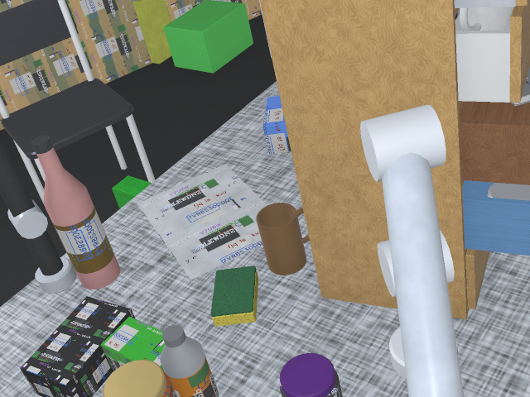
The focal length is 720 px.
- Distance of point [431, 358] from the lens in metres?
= 0.737
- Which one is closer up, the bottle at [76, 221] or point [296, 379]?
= point [296, 379]
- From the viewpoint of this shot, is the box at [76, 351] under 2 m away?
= yes
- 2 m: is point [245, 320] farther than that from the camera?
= no
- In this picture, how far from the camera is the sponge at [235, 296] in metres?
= 1.185
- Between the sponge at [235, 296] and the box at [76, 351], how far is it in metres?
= 0.264
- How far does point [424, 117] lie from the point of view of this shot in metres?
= 0.805
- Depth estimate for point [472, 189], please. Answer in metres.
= 1.122
